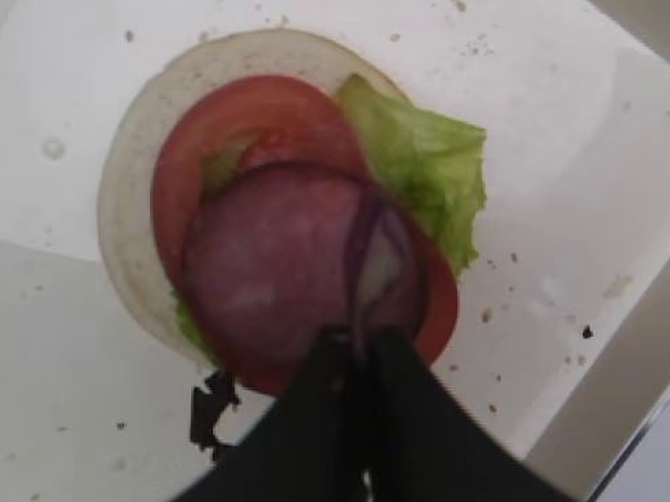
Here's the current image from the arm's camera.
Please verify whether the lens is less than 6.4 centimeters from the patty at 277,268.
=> no
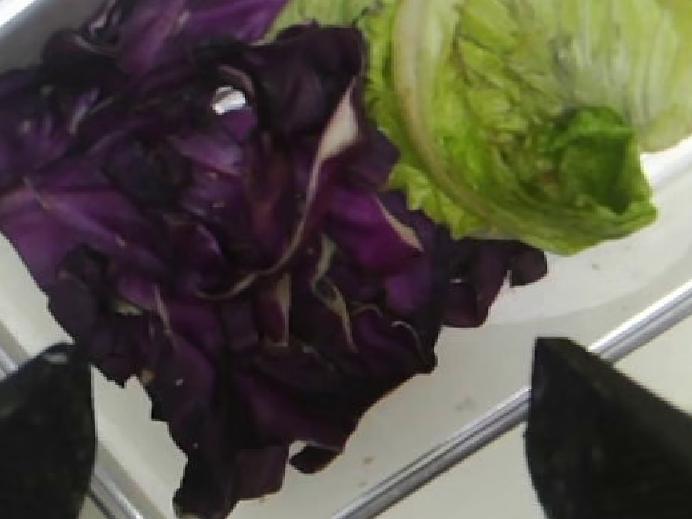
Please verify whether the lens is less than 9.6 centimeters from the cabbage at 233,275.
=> no
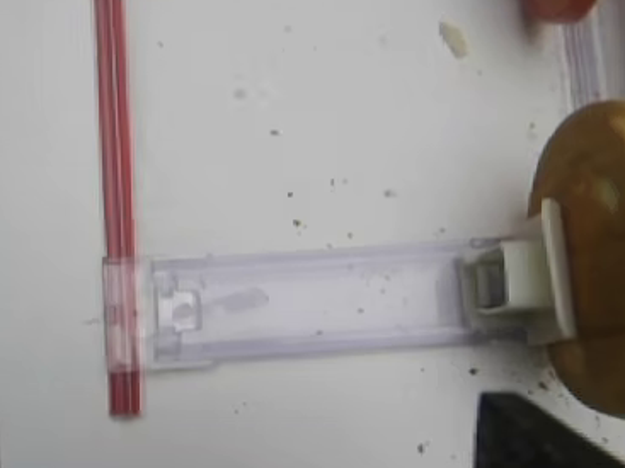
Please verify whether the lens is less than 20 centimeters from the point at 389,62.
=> no
